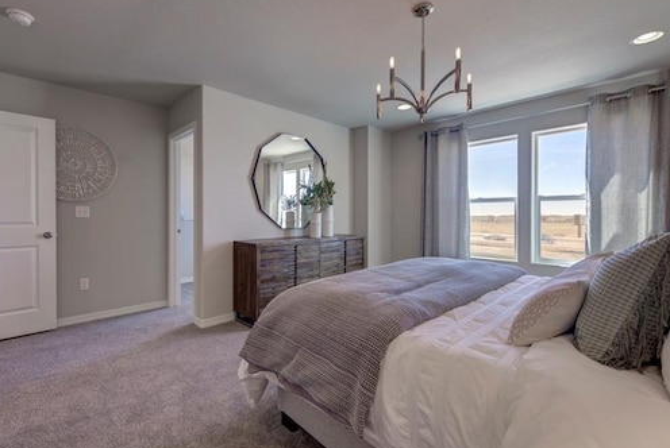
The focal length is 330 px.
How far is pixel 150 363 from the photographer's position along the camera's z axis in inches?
93.6

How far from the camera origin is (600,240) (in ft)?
11.0

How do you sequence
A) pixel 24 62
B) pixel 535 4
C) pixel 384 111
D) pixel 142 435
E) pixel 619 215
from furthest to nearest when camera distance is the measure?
pixel 384 111
pixel 619 215
pixel 24 62
pixel 535 4
pixel 142 435

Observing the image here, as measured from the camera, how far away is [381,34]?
7.66ft

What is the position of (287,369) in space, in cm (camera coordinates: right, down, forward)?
(-22, 63, 141)

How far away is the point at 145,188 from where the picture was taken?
3687 millimetres

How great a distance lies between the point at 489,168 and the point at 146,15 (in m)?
3.88

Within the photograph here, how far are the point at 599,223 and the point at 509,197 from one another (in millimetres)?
907

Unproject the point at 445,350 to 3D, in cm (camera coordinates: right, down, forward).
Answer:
(36, 42, 113)

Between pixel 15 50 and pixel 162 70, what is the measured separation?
104 centimetres

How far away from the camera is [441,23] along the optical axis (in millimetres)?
2235

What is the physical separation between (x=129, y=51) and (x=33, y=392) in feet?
8.14

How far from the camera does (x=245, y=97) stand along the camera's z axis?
351cm

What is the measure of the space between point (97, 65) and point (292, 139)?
203 centimetres

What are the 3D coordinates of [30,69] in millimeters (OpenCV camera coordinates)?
(-2679, -1356, 2716)

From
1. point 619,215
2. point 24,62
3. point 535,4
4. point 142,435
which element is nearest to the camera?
point 142,435

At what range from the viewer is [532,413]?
2.77 ft

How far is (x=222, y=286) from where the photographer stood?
337cm

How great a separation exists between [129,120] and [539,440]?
4245 millimetres

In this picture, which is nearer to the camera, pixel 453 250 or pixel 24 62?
pixel 24 62

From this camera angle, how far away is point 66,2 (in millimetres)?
1867

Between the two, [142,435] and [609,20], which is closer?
[142,435]

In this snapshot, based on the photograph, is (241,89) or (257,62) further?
(241,89)
